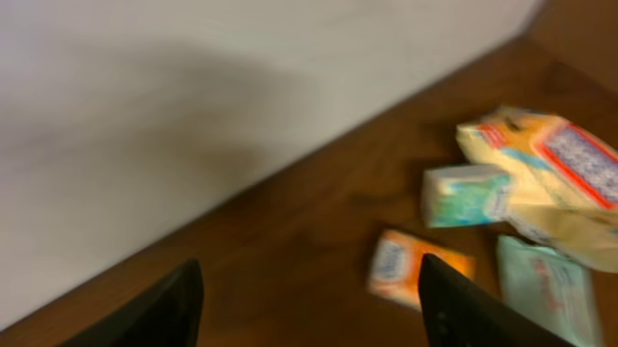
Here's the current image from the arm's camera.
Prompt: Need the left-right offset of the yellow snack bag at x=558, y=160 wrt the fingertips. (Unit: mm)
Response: Probably 232 millimetres to the right.

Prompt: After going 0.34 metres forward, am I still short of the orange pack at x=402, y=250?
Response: No

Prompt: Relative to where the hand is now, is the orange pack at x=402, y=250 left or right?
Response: Easy: right.

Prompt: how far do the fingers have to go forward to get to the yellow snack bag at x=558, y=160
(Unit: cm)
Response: I'd say 19.6 centimetres.

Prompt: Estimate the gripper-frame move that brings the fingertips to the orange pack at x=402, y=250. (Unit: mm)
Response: It's 80 millimetres to the right, 98 millimetres down and 141 millimetres forward in the gripper's frame.

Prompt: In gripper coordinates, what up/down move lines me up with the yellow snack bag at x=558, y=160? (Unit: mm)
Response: Move the gripper 38 millimetres down.

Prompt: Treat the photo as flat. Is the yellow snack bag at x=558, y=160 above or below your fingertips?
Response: The yellow snack bag at x=558, y=160 appears above the fingertips in the photo.

